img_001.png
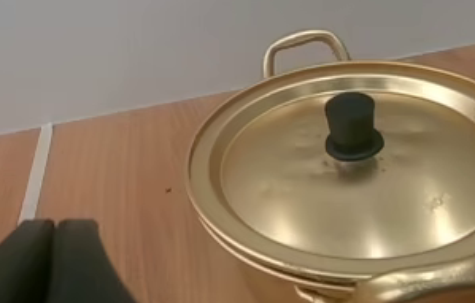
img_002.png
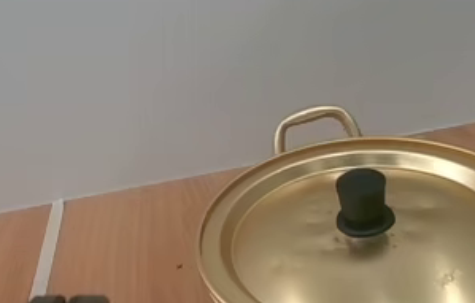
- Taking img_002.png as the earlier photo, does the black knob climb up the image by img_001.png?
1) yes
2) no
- 1)
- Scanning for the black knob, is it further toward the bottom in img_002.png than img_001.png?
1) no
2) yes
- 2)
